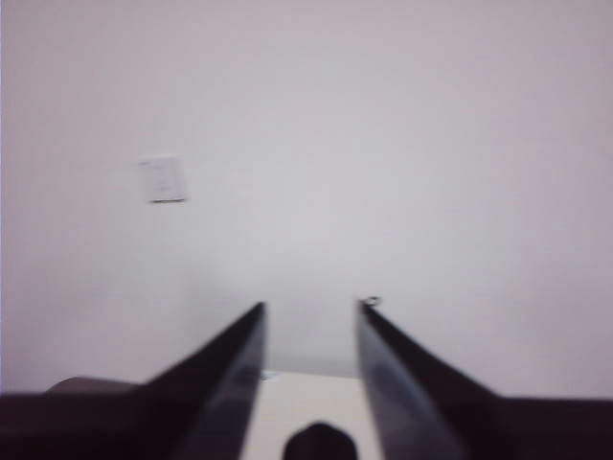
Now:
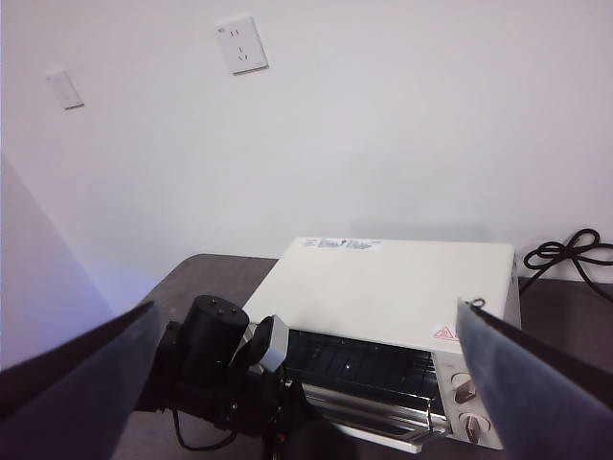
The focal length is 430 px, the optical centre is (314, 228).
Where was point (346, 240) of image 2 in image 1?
hidden
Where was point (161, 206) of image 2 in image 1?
[40, 322]
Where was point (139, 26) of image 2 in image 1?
[62, 147]
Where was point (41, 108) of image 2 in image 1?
out of view
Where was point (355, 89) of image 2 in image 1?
[264, 229]
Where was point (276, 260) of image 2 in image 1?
hidden
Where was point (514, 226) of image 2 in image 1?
hidden
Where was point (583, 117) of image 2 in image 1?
[444, 272]
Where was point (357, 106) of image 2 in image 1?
[264, 243]
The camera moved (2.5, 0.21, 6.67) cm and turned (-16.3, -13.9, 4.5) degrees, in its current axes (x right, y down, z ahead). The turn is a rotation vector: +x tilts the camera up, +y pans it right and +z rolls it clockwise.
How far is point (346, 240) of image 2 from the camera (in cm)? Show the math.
In image 1: hidden, so can't triangulate
Estimated depth ≈ 72.7 cm
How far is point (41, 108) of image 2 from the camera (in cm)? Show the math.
In image 1: out of view, so can't triangulate
Estimated depth ≈ 116.1 cm
